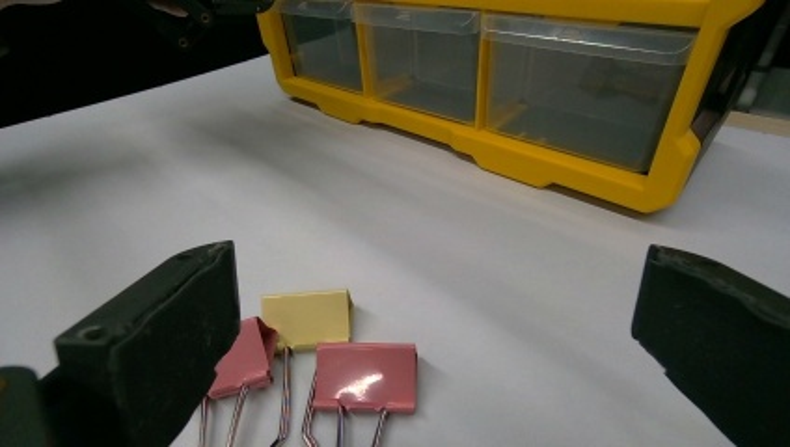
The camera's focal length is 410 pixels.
[request] Actual length of the yellow clip at <306, 317>, please. Tell me briefly.
[reply] 4.0 cm, roughly.
